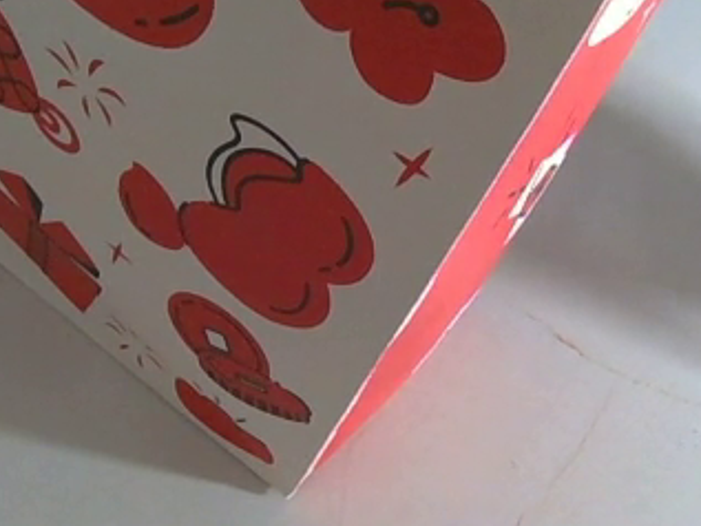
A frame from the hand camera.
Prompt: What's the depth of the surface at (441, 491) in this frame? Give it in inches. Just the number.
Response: 12.2

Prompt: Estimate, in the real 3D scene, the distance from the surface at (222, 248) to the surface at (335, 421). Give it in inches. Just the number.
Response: 2.3

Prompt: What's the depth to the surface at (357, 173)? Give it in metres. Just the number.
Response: 0.168

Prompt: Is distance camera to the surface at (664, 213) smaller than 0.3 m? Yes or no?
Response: no

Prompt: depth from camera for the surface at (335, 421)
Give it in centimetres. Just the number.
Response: 23.5

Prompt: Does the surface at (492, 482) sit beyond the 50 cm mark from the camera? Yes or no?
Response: no

